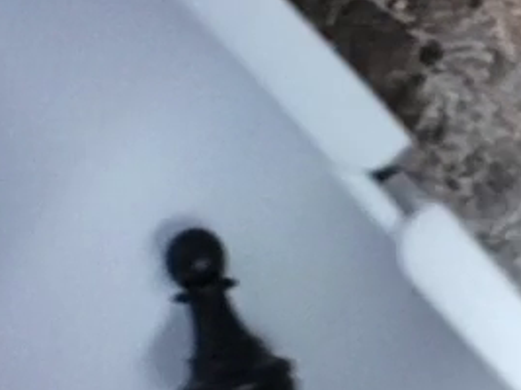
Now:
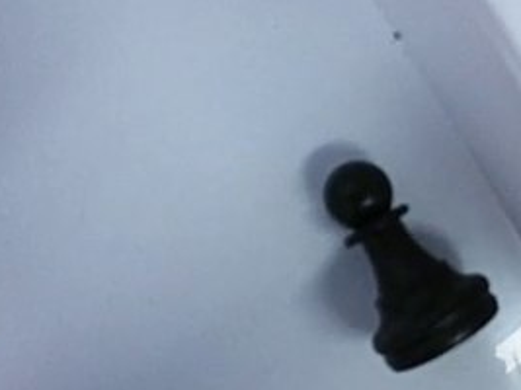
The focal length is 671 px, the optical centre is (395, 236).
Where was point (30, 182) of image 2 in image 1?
out of view
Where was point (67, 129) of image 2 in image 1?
out of view
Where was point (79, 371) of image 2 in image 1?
out of view
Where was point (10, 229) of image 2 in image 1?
out of view
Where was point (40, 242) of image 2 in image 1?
out of view
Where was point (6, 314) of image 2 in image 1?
out of view
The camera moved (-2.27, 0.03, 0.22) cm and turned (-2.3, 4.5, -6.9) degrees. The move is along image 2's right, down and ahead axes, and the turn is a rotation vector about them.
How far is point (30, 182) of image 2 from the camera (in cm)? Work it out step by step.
Same point in image 1: out of view, so can't triangulate
Estimated depth ≈ 7.8 cm
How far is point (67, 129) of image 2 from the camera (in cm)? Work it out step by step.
Same point in image 1: out of view, so can't triangulate
Estimated depth ≈ 7.7 cm
